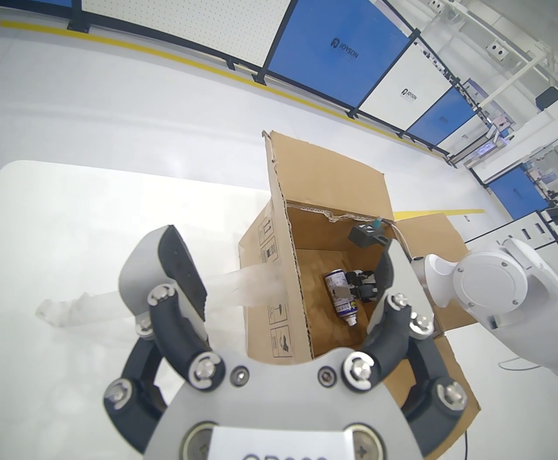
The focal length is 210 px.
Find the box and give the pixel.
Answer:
[331, 182]

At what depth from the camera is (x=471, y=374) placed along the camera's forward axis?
5.169 feet

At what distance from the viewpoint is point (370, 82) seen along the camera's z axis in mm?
2564

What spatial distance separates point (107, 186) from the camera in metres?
0.355

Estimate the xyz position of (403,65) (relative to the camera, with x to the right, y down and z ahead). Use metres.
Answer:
(1.473, -2.057, 2.448)

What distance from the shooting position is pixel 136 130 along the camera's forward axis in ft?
3.780

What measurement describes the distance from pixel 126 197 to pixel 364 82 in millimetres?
3109

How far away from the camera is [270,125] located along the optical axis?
1.844 m

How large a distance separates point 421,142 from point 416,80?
6.357ft

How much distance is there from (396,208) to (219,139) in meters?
1.933

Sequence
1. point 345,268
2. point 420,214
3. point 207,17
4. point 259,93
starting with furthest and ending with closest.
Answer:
point 420,214
point 259,93
point 207,17
point 345,268

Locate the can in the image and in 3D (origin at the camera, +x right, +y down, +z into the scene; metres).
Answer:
(342, 300), at (0.115, 0.139, 0.412)

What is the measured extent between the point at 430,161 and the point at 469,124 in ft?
4.173

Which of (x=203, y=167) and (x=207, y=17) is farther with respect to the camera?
(x=207, y=17)

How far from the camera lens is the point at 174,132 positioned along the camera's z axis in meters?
1.280

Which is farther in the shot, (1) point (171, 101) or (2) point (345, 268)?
(1) point (171, 101)

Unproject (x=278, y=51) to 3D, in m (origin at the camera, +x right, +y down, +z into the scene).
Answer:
(-0.058, -1.747, 1.956)

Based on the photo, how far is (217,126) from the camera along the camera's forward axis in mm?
1503

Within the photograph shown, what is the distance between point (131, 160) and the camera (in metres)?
1.050
